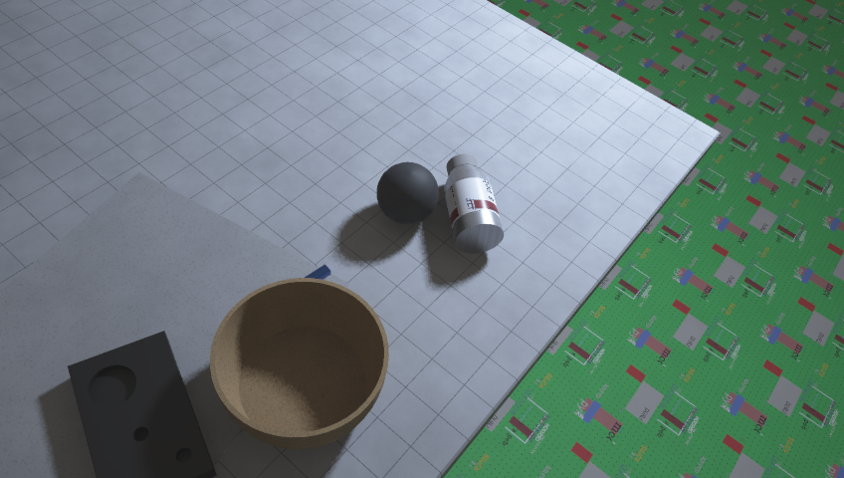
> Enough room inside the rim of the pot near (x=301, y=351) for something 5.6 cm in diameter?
Yes.
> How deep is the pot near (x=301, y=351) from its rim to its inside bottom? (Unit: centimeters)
5.0 cm.
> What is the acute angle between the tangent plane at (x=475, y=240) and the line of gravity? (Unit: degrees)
0 degrees.
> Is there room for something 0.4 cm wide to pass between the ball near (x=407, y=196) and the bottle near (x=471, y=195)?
Yes.
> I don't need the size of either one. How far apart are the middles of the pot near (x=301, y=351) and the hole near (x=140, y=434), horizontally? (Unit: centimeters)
11.6 cm.
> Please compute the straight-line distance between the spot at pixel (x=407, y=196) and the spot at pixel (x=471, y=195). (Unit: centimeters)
5.8 cm.
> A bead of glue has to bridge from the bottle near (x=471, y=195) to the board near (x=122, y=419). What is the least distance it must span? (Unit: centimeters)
24.8 cm.
